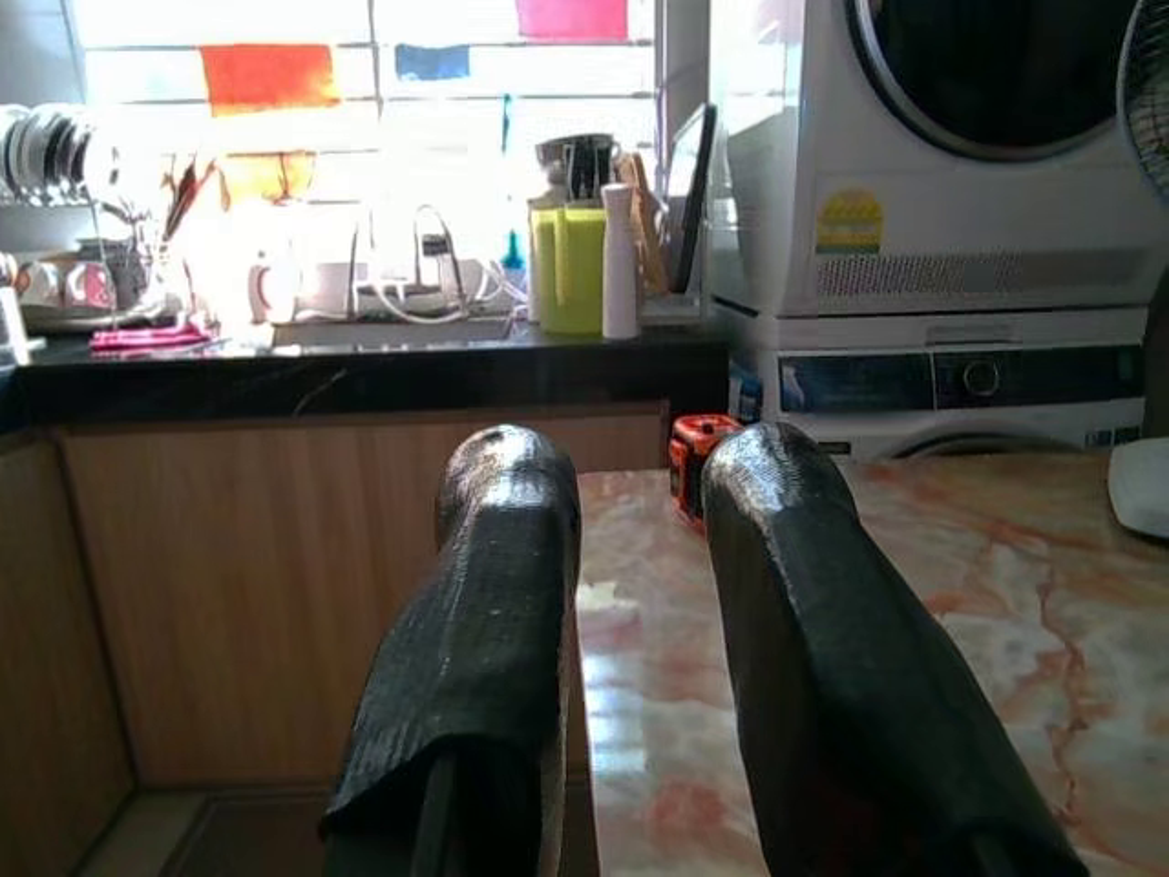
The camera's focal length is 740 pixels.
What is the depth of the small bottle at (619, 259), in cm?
109.3
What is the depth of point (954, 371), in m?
0.996
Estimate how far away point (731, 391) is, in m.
1.118
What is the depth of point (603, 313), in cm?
114.6
